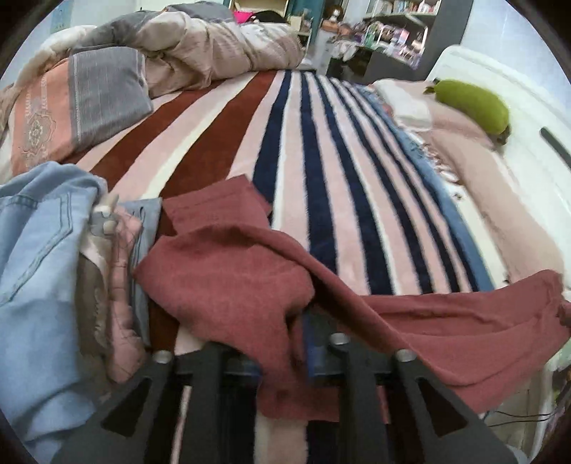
I want the one farther from the camera, point (413, 266) or the striped blanket at pixel (321, 178). -> the striped blanket at pixel (321, 178)
What distance separates point (431, 153) from the camera? [cm] -> 52.8 centimetres
depth of point (425, 275) relative to point (168, 228), how much more
[cm] -> 3.5 centimetres
What's the distance to point (370, 297) from the camera position? [cm] -> 19.1 centimetres
